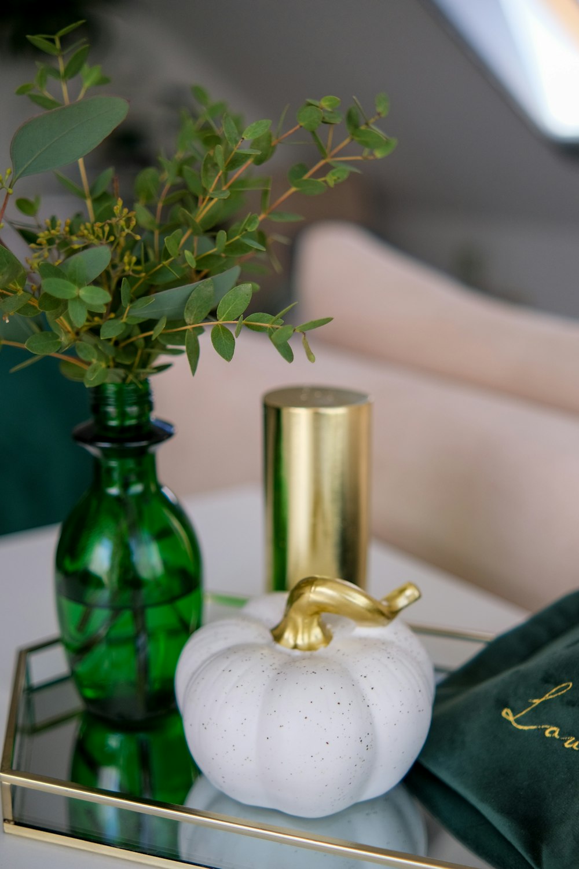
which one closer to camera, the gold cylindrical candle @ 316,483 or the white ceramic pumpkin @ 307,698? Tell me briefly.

Looks like the white ceramic pumpkin.

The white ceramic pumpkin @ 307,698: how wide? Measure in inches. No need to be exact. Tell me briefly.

Maybe 5 inches.

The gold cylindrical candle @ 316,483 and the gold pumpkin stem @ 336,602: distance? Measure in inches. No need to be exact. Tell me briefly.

Roughly 5 inches in a straight line.

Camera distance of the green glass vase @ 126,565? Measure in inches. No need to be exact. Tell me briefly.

Maybe 26 inches.

